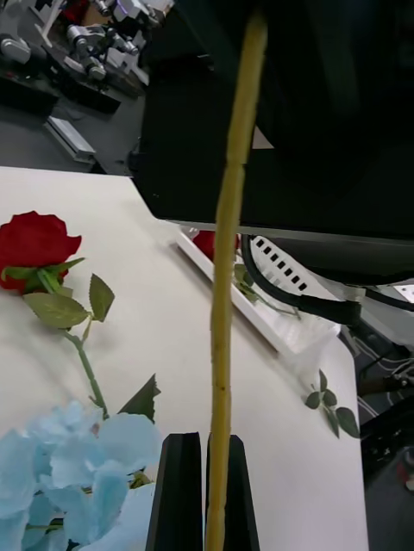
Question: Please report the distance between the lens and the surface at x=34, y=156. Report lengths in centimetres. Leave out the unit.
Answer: 213.9

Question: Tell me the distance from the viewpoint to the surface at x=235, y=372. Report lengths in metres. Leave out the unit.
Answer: 0.511

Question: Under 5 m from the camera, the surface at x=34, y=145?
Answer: yep

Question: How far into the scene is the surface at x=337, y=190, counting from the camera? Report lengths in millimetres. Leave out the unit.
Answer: 76

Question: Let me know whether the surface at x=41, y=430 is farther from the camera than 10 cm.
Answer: yep

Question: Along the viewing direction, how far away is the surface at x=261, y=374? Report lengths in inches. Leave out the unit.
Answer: 22.0

